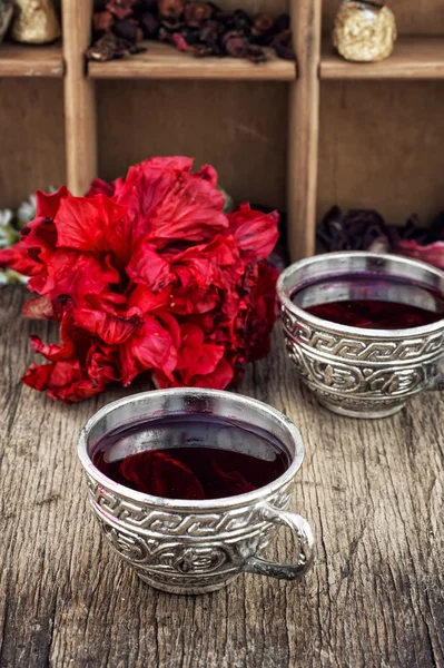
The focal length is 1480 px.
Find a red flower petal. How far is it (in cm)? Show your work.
Location: (75, 276)
Endpoints: (29, 282), (118, 274)
Apparent size = √((118 - 29)² + (282 - 274)²) = 89 px
True size ≈ 3.8 cm
Depth = focal length × true size / apparent size = 1480 × 3.8 / 89 = 63.2 cm
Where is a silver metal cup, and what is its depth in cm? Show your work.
Location: (196, 524)
Endpoints: (80, 435), (309, 565)
Apparent size = √((309 - 80)² + (565 - 435)²) = 263 px
True size ≈ 9.1 cm
Depth = focal length × true size / apparent size = 1480 × 9.1 / 263 = 51.2 cm
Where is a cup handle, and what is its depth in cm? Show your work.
Location: (303, 544)
Endpoints: (277, 577), (295, 513)
Apparent size = √((295 - 277)² + (577 - 513)²) = 66 px
True size ≈ 2.3 cm
Depth = focal length × true size / apparent size = 1480 × 2.3 / 66 = 51.6 cm
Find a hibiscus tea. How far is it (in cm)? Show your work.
Location: (190, 457)
Endpoints: (92, 454), (288, 459)
Apparent size = √((288 - 92)² + (459 - 454)²) = 196 px
True size ≈ 7.1 cm
Depth = focal length × true size / apparent size = 1480 × 7.1 / 196 = 53.6 cm
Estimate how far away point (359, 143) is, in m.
0.857
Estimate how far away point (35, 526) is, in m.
0.577
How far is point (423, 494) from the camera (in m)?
0.603
